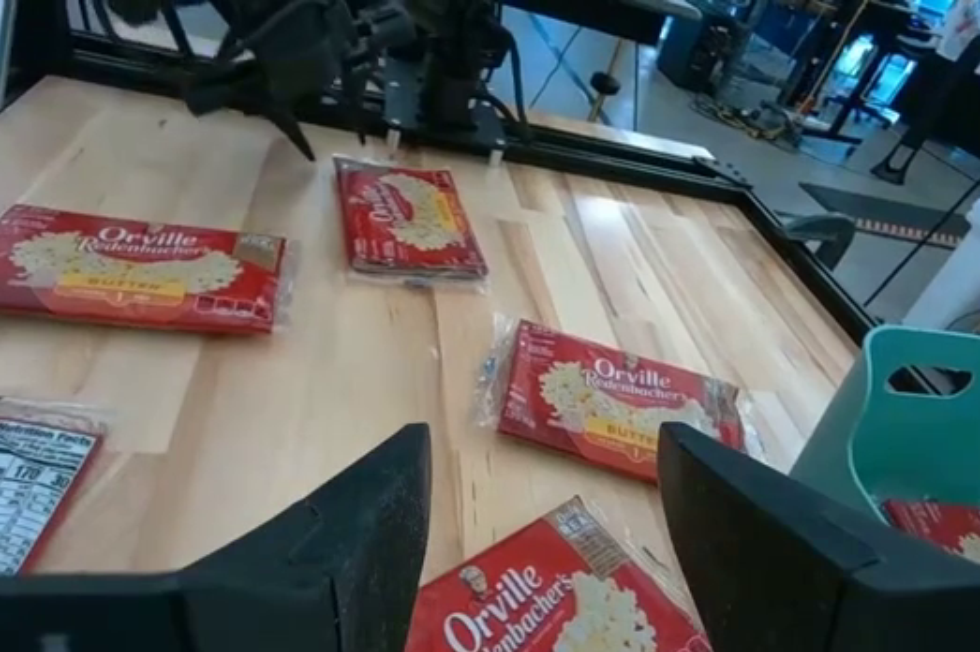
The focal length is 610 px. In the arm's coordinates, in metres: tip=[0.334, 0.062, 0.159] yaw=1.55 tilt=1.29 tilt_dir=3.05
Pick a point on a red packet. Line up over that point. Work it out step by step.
Red packet: pixel (971, 531)
Spot straight below the gripper: below the image
Gap right in the image ~ 0.294 m
Gap up in the image ~ 0.126 m
Image right, in the arm's axes = (cos(yaw), sin(yaw)) = (cos(1.55), sin(1.55)) = (0.021, 1.000)
Image up, in the arm's axes = (-sin(yaw), cos(yaw)) = (-1.000, 0.021)
Move = gap right * image right + gap up * image up = 0.294 * (0.021, 1.000) + 0.126 * (-1.000, 0.021) = (-0.120, 0.297) m
Target = tip + move = (0.334, 0.062) + (-0.120, 0.297) = (0.214, 0.359) m
Length of the move = sqrt((-0.120)**2 + 0.297**2) = 0.320 m
Lined up already (within 0.02 m)? 0.320 >= 0.02, so no
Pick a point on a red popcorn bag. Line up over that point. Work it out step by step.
Red popcorn bag: pixel (59, 263)
Spot straight below the gripper: below the image
Gap right in the image ~ -0.226 m
Gap up in the image ~ 0.215 m
Image right, in the arm's axes = (cos(yaw), sin(yaw)) = (cos(1.55), sin(1.55)) = (0.021, 1.000)
Image up, in the arm's axes = (-sin(yaw), cos(yaw)) = (-1.000, 0.021)
Move = gap right * image right + gap up * image up = -0.226 * (0.021, 1.000) + 0.215 * (-1.000, 0.021) = (-0.220, -0.221) m
Target = tip + move = (0.334, 0.062) + (-0.220, -0.221) = (0.114, -0.159) m
Length of the move = sqrt((-0.220)**2 + (-0.221)**2) = 0.312 m
Lined up already (within 0.02 m)? 0.312 >= 0.02, so no
